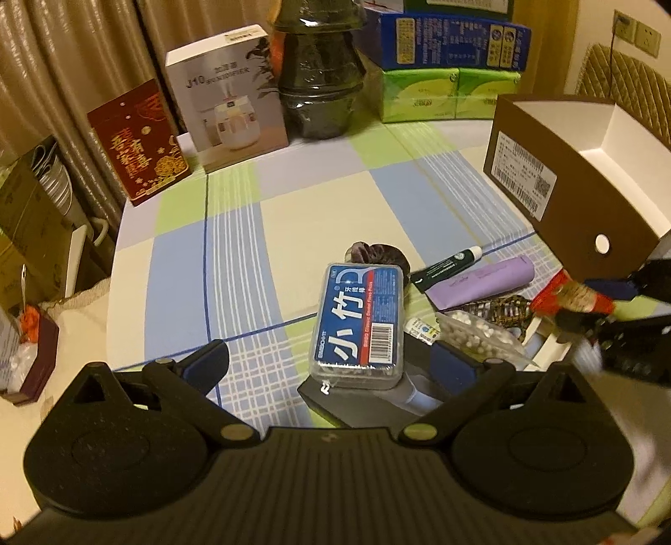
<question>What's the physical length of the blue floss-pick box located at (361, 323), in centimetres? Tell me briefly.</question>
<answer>around 8.6 centimetres</answer>
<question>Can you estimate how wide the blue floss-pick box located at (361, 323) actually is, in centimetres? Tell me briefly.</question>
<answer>Around 5.4 centimetres, I'd say.</answer>
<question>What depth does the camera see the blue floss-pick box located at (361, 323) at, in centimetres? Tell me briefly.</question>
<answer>Around 19.0 centimetres.</answer>
